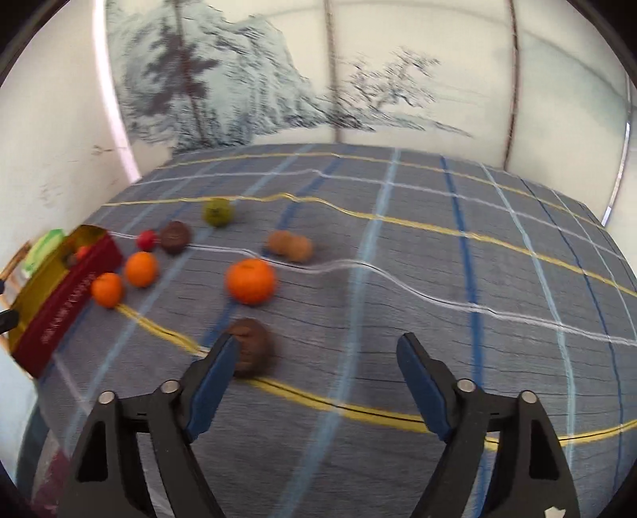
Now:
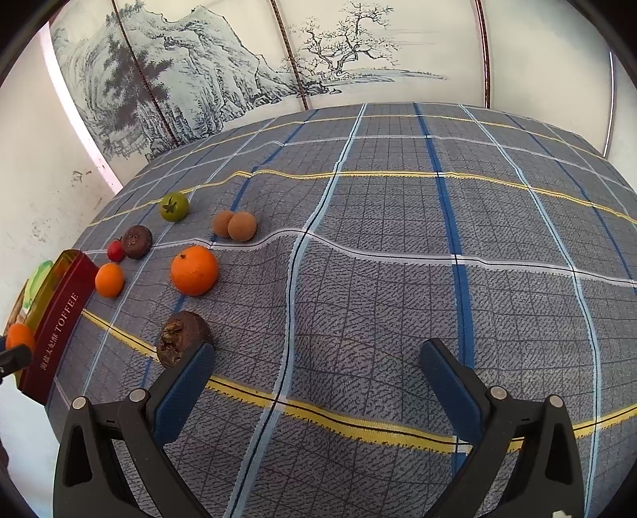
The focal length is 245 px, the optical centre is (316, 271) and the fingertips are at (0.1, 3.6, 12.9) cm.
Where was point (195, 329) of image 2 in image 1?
[260, 337]
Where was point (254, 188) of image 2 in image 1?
[308, 214]
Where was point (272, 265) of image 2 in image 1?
[332, 291]
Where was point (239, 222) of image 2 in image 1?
[298, 245]
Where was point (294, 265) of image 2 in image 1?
[358, 294]
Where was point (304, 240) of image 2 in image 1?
[365, 274]
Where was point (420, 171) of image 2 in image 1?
[447, 228]
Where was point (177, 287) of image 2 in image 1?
[233, 293]
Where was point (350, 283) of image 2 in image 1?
[400, 314]
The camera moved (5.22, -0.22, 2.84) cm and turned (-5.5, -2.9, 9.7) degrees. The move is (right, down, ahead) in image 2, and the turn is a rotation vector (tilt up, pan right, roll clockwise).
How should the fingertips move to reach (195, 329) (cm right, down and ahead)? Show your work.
In image 1: (260, 337)
Lens distortion: too large to triangulate
Estimated depth ≈ 12.9 cm
Right of the camera ≈ -7.1 cm
Down from the camera ≈ 3.5 cm
Offset = (right, down, depth) - fingertips = (-7.1, 3.5, 12.9) - (0.1, 3.6, 12.9) = (-7.2, -0.1, 0.0) cm
Between the fingers? no
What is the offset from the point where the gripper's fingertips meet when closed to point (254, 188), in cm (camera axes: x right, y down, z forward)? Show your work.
In image 1: (308, 214)
Lens distortion: small
Without the rotation = (308, 214) rotated by (5.5, 2.9, -9.7) degrees = (309, 190)
Parallax in x = 309 - 254 = 55 px
Pixels from centre = 309 - 316 = -7 px
Depth = (focal length · move right - pixels from centre · move ahead) / parallax = (245 · 5.22 - (-7) · 2.84) / 55 = (1278.9 - (-19.88)) / 55 = 1298.78 / 55 = 23.6 cm
Right of the camera ≈ -6.3 cm
Down from the camera ≈ -8.5 cm
Offset = (right, down, depth) - fingertips = (-6.3, -8.5, 23.6) - (0.1, 3.6, 12.9) = (-6.4, -12.1, 10.7) cm
Between the fingers? no
